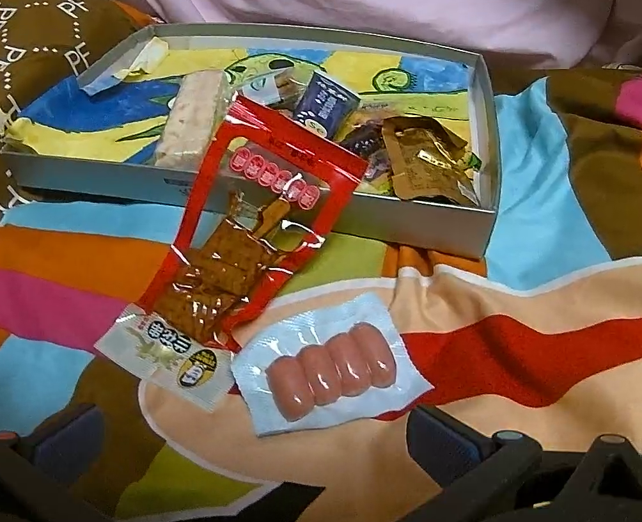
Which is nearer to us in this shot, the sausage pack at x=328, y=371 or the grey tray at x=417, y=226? the sausage pack
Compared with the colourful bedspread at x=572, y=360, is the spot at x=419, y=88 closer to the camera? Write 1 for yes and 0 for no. 0
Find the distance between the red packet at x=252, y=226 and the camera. approx. 9.6 inches
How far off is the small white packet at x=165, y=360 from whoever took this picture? approx. 9.2 inches
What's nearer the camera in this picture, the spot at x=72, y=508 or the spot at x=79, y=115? the spot at x=72, y=508
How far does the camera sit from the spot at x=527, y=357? approx. 8.1 inches
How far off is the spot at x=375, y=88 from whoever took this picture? approx. 15.6 inches
